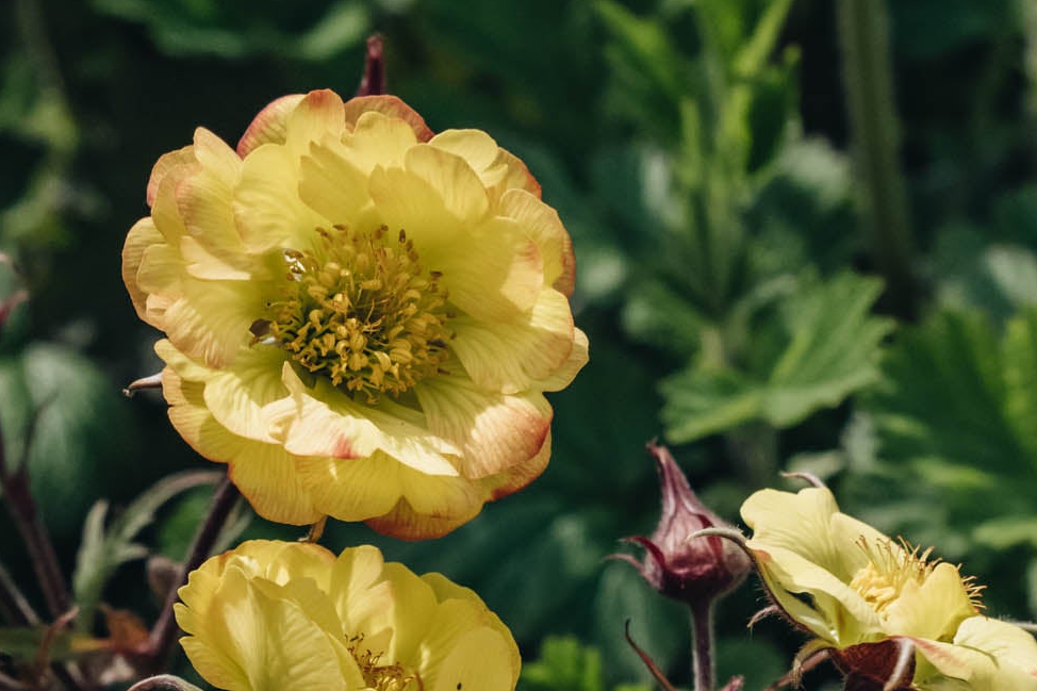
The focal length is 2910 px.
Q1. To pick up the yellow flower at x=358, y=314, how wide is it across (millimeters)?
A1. About 41 mm

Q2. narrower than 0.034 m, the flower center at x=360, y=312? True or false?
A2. True

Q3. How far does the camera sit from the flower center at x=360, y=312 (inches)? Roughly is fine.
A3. About 10 in

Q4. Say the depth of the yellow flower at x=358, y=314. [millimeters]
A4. About 254 mm

